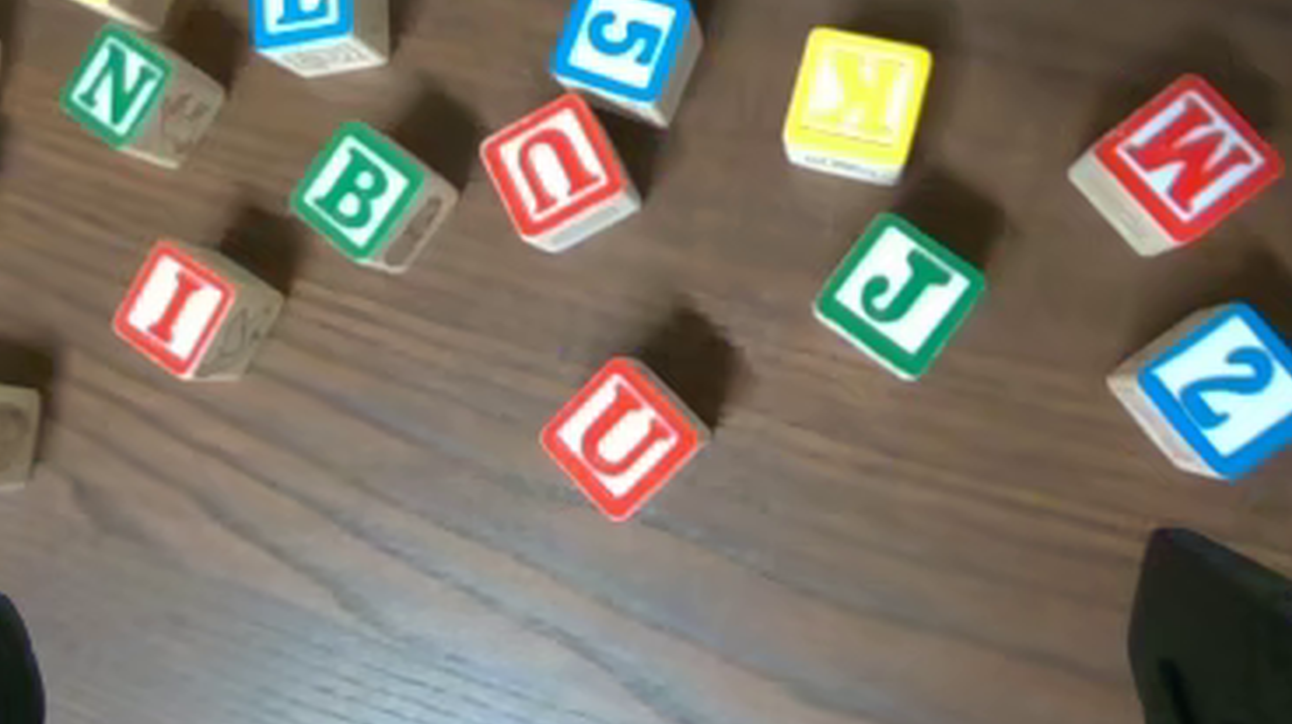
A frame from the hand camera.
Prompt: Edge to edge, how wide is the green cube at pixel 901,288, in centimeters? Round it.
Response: ~3 centimeters

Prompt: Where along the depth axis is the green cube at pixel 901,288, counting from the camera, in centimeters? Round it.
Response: ~27 centimeters

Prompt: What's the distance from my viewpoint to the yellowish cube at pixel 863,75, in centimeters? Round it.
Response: ~28 centimeters

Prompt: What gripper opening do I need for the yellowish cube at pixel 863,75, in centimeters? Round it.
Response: ~3 centimeters

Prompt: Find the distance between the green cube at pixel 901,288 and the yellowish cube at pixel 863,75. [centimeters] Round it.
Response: ~5 centimeters

